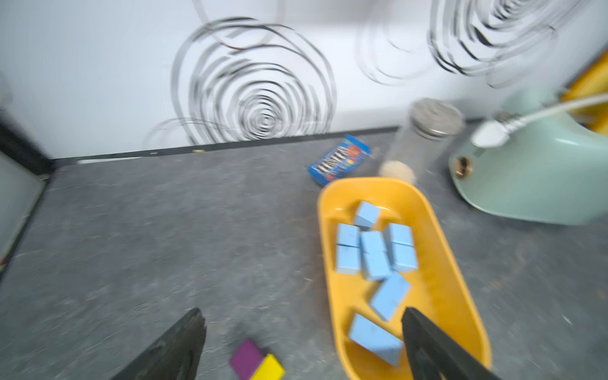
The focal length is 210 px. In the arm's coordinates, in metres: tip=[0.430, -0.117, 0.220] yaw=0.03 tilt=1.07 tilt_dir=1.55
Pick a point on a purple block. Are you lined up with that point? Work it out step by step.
Purple block: at (247, 357)
Where the gripper would land if it went straight down: (288, 334)
Offset right in the image ≈ -0.046 m
Offset up in the image ≈ -0.022 m
Image right, in the arm's axes = (cos(yaw), sin(yaw)) = (cos(0.03), sin(0.03)) = (1.000, 0.030)
Image up, in the arm's axes = (-sin(yaw), cos(yaw)) = (-0.030, 1.000)
Move = offset right × image right + offset up × image up = -0.046 × (1.000, 0.030) + (-0.022) × (-0.030, 1.000) = (-0.045, -0.023) m
New position = tip + move = (0.430, -0.117) + (-0.045, -0.023) = (0.385, -0.140) m
Length of the move = √((-0.045)² + (-0.023)²) = 0.051 m
Lined up (within 0.02 m)? 0.051 ≥ 0.02, so no
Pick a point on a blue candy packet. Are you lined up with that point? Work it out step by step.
Blue candy packet: at (338, 160)
Where the gripper would land if it went straight down: (288, 334)
Offset right in the image ≈ 0.091 m
Offset up in the image ≈ 0.273 m
Image right, in the arm's axes = (cos(yaw), sin(yaw)) = (cos(0.03), sin(0.03)) = (1.000, 0.030)
Image up, in the arm's axes = (-sin(yaw), cos(yaw)) = (-0.030, 1.000)
Move = offset right × image right + offset up × image up = 0.091 × (1.000, 0.030) + 0.273 × (-0.030, 1.000) = (0.083, 0.276) m
New position = tip + move = (0.430, -0.117) + (0.083, 0.276) = (0.513, 0.159) m
Length of the move = √(0.083² + 0.276²) = 0.288 m
Lined up (within 0.02 m)? 0.288 ≥ 0.02, so no
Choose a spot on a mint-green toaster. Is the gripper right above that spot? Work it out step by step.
Mint-green toaster: at (532, 177)
Where the gripper would land if it went straight down: (288, 334)
Offset right in the image ≈ 0.336 m
Offset up in the image ≈ 0.171 m
Image right, in the arm's axes = (cos(yaw), sin(yaw)) = (cos(0.03), sin(0.03)) = (1.000, 0.030)
Image up, in the arm's axes = (-sin(yaw), cos(yaw)) = (-0.030, 1.000)
Move = offset right × image right + offset up × image up = 0.336 × (1.000, 0.030) + 0.171 × (-0.030, 1.000) = (0.331, 0.181) m
New position = tip + move = (0.430, -0.117) + (0.331, 0.181) = (0.761, 0.064) m
Length of the move = √(0.331² + 0.181²) = 0.377 m
Lined up (within 0.02 m)? 0.377 ≥ 0.02, so no
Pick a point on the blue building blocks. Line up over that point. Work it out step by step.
Blue building blocks: at (375, 260)
Where the gripper would land if it went straight down: (288, 334)
Offset right in the image ≈ 0.118 m
Offset up in the image ≈ 0.081 m
Image right, in the arm's axes = (cos(yaw), sin(yaw)) = (cos(0.03), sin(0.03)) = (1.000, 0.030)
Image up, in the arm's axes = (-sin(yaw), cos(yaw)) = (-0.030, 1.000)
Move = offset right × image right + offset up × image up = 0.118 × (1.000, 0.030) + 0.081 × (-0.030, 1.000) = (0.116, 0.085) m
New position = tip + move = (0.430, -0.117) + (0.116, 0.085) = (0.546, -0.032) m
Length of the move = √(0.116² + 0.085²) = 0.144 m
Lined up to begin with (within 0.02 m)? 0.144 ≥ 0.02, so no
